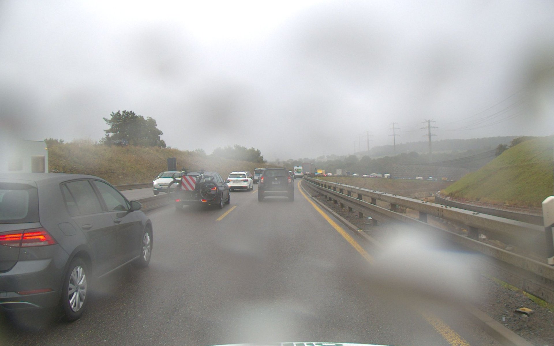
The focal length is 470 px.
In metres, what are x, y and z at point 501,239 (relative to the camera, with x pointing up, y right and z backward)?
(-0.58, 1.92, -4.06)

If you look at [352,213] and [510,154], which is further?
[352,213]

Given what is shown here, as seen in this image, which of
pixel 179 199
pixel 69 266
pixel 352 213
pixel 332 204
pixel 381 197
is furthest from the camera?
pixel 332 204

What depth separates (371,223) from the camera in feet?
40.4

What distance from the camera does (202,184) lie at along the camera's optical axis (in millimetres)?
16769

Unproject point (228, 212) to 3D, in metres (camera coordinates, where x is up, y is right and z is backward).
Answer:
(-1.44, -1.92, -16.88)

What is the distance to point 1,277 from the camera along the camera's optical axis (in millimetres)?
3682

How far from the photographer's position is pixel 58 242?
4.30 metres

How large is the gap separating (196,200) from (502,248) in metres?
13.3

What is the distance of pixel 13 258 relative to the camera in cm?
362

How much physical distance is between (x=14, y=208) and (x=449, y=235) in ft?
16.2

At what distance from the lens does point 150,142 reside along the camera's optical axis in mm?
16267

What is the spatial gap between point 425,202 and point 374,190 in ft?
13.2

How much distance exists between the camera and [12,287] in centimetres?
374

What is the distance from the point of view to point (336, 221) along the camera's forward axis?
13.9 m

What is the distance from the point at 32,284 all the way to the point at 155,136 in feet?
42.3

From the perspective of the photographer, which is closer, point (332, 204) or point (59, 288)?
point (59, 288)

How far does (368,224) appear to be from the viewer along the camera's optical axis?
12.2 meters

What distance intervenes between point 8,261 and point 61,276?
0.50 meters

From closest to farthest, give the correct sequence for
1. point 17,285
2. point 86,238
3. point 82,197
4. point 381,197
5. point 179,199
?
point 17,285
point 86,238
point 82,197
point 381,197
point 179,199

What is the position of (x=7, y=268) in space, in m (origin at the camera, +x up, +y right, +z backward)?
(-0.74, -2.18, -3.70)

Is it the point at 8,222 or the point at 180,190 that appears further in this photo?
the point at 180,190

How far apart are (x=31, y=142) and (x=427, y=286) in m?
15.6
